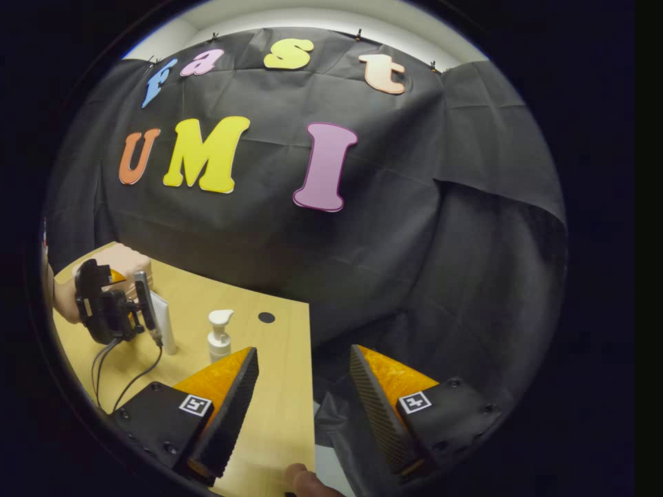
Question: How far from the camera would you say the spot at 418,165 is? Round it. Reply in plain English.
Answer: The range from the camera to the spot at 418,165 is 73 centimetres.

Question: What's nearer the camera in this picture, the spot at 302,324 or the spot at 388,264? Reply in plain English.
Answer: Between the spot at 302,324 and the spot at 388,264, the lens is nearest to the spot at 302,324.

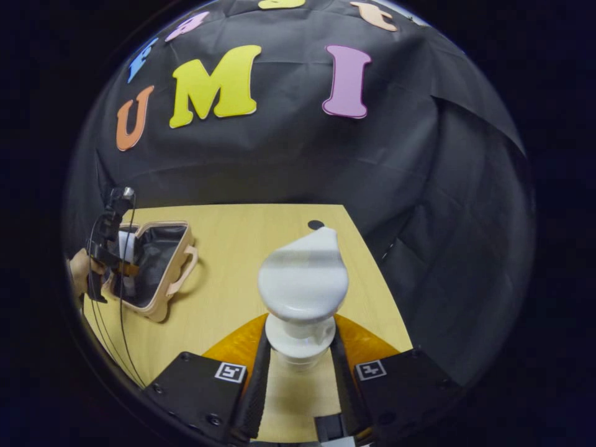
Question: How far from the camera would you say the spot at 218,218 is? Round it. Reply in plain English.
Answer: The range from the camera to the spot at 218,218 is 64 centimetres.

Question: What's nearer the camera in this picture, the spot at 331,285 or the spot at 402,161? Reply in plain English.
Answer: Between the spot at 331,285 and the spot at 402,161, the lens is nearest to the spot at 331,285.

